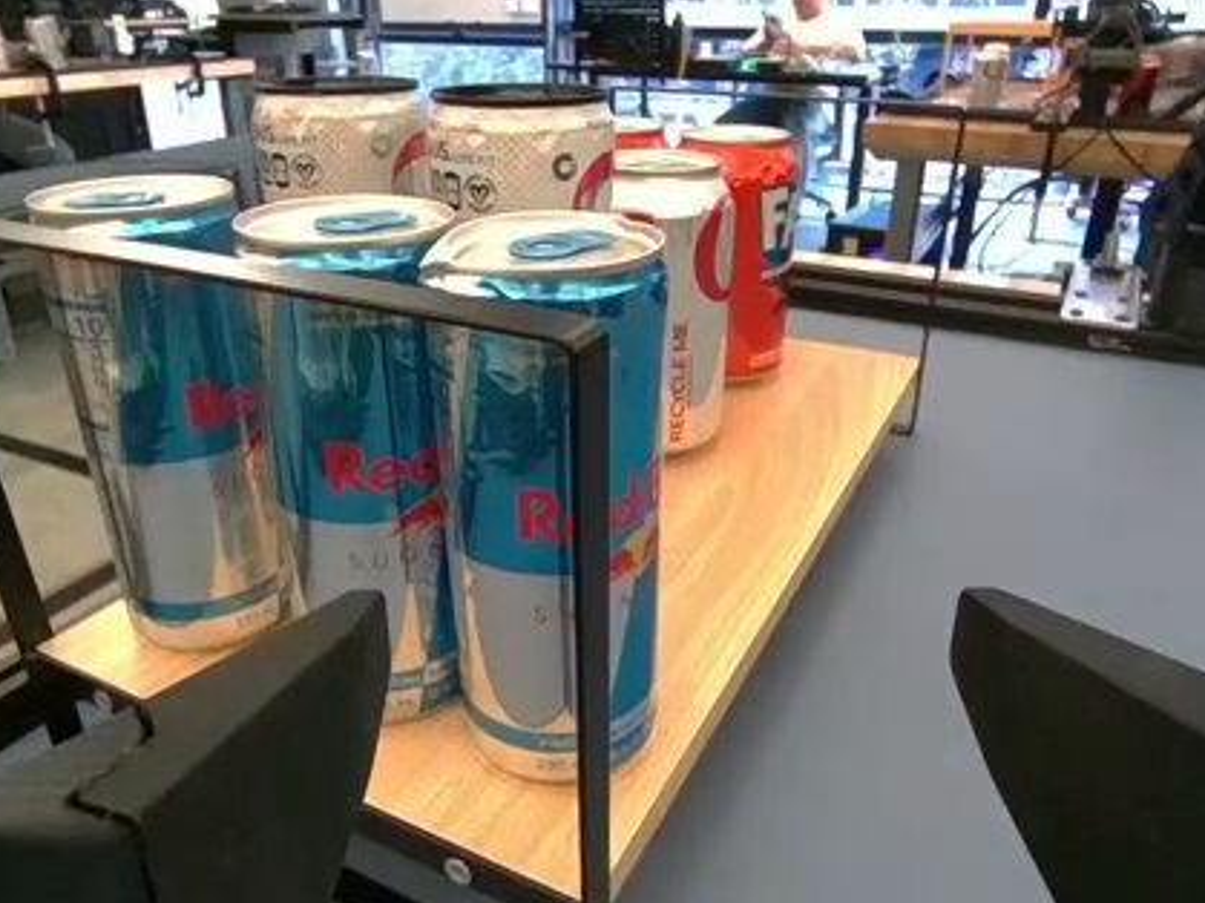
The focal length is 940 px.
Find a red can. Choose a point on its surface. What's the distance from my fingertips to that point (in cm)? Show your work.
Where the fingertips would meet: at (670, 634), depth ~ 11.0 cm
Red can: at (757, 156), depth ~ 42.7 cm
Forward = object depth - fingertip depth = 42.7 - 11.0 = 31.7 cm
Right of the fingertips ~ 7.0 cm
Down from the fingertips ~ -16.4 cm
Distance = sqrt(forward**2 + right**2 + down**2) = sqrt(31.7**2 + 7.0**2 + (-16.4)**2) = 36.4 cm
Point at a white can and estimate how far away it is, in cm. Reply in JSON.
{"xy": [668, 191], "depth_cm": 36.0}
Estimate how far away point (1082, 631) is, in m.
0.09
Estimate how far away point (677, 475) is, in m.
0.39
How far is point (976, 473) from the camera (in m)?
0.51
